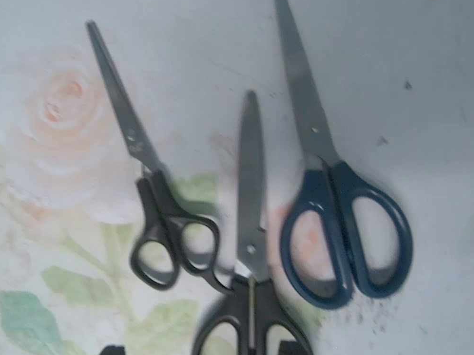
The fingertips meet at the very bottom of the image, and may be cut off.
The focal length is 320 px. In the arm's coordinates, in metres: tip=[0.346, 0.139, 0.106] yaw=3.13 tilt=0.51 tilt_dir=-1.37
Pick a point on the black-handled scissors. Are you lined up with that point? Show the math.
Black-handled scissors: pixel (168, 219)
Spot straight below the gripper: (210, 271)
Gap right in the image ~ -0.025 m
Gap up in the image ~ 0.028 m
Image right, in the arm's axes = (cos(yaw), sin(yaw)) = (cos(3.13), sin(3.13)) = (-1.000, 0.012)
Image up, in the arm's axes = (-sin(yaw), cos(yaw)) = (-0.012, -1.000)
Move = gap right * image right + gap up * image up = -0.025 * (-1.000, 0.012) + 0.028 * (-0.012, -1.000) = (0.025, -0.028) m
New position = tip + move = (0.346, 0.139) + (0.025, -0.028) = (0.371, 0.111) m
Length of the move = sqrt(0.025**2 + (-0.028)**2) = 0.038 m
Lined up (within 0.02 m)? 0.038 >= 0.02, so no
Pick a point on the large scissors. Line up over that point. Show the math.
Large scissors: pixel (333, 186)
Spot straight below the gripper: (210, 271)
Gap right in the image ~ 0.065 m
Gap up in the image ~ 0.047 m
Image right, in the arm's axes = (cos(yaw), sin(yaw)) = (cos(3.13), sin(3.13)) = (-1.000, 0.012)
Image up, in the arm's axes = (-sin(yaw), cos(yaw)) = (-0.012, -1.000)
Move = gap right * image right + gap up * image up = 0.065 * (-1.000, 0.012) + 0.047 * (-0.012, -1.000) = (-0.066, -0.046) m
New position = tip + move = (0.346, 0.139) + (-0.066, -0.046) = (0.280, 0.093) m
Length of the move = sqrt((-0.066)**2 + (-0.046)**2) = 0.080 m
Lined up to begin with (within 0.02 m)? 0.080 >= 0.02, so no
